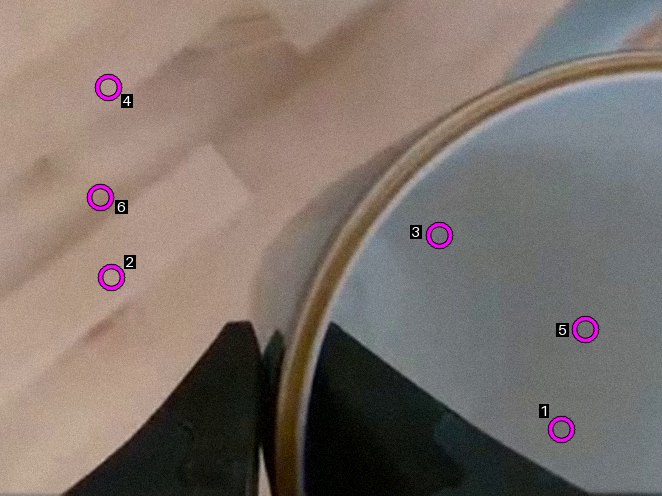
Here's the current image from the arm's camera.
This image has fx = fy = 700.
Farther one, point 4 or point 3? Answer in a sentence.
My answer is point 4.
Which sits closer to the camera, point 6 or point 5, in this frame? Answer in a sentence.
That's point 5.
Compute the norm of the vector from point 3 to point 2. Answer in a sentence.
They're about 29.3cm apart.
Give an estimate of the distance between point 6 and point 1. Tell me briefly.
Just about 30.2cm.
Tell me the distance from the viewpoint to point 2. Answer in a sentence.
That's 38.1cm.
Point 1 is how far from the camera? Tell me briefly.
Depth: 13.7cm.
